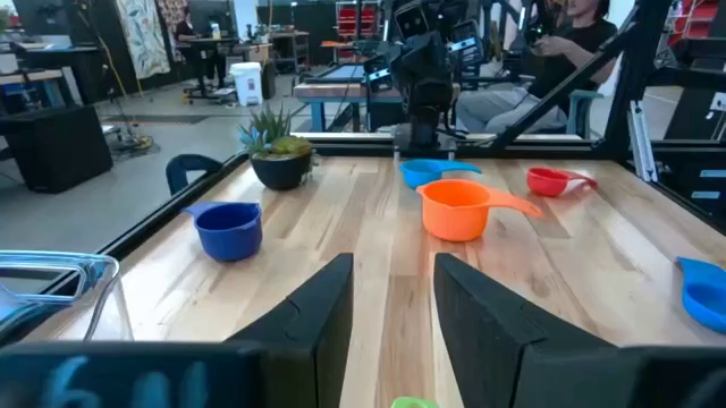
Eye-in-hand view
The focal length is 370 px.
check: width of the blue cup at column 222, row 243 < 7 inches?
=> Yes.
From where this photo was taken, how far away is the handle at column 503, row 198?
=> 17.1 inches.
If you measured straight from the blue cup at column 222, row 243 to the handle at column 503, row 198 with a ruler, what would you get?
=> 12.9 inches.
